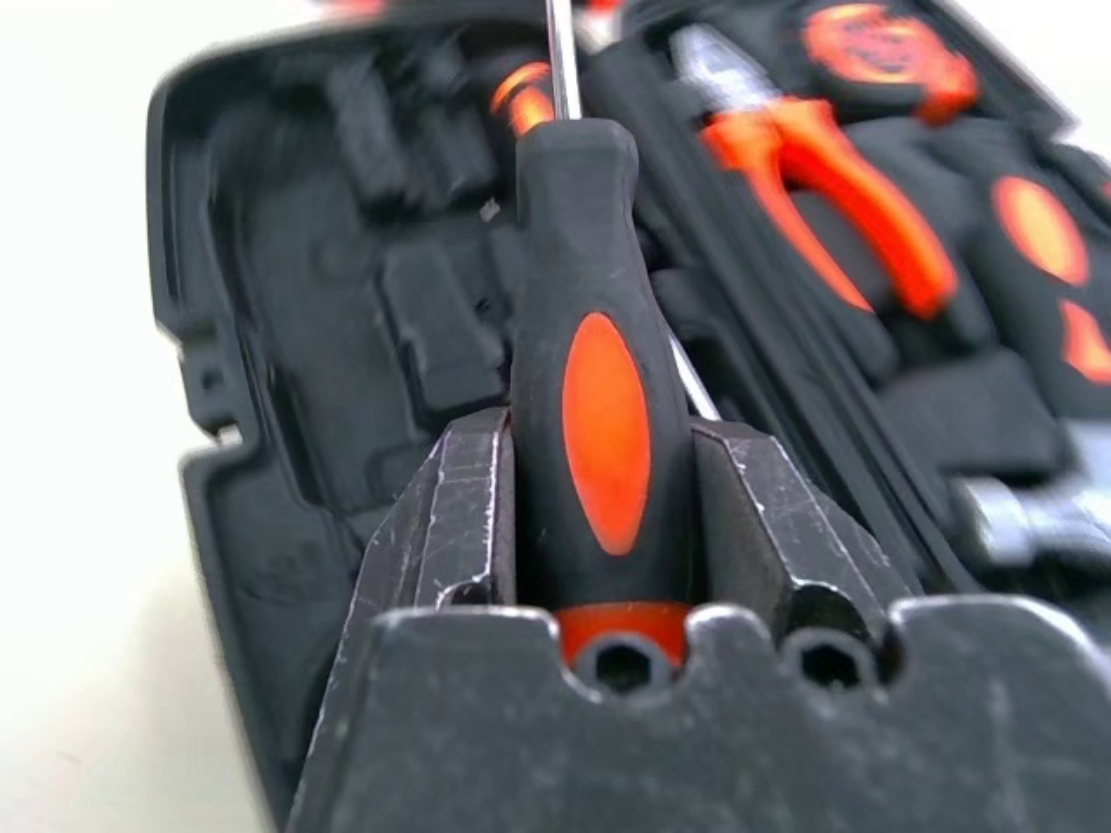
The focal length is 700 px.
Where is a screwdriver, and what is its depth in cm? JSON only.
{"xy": [599, 420], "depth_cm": 8.1}
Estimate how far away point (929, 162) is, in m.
0.220
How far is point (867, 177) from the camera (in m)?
0.208
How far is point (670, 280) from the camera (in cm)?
18.9
